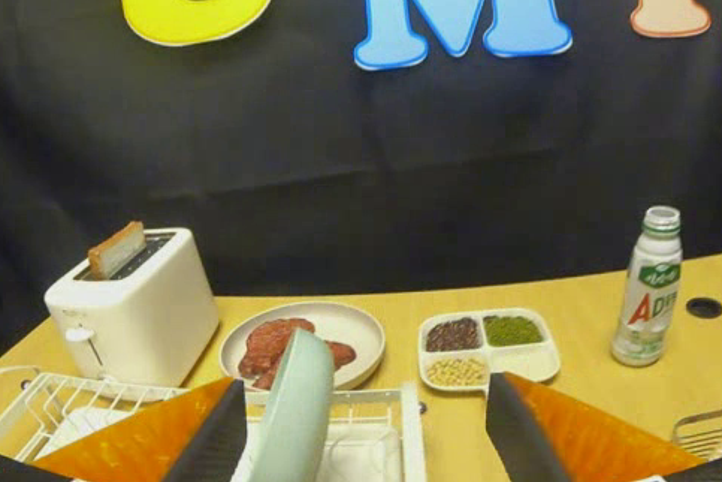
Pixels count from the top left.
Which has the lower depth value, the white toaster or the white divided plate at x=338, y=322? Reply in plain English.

The white toaster.

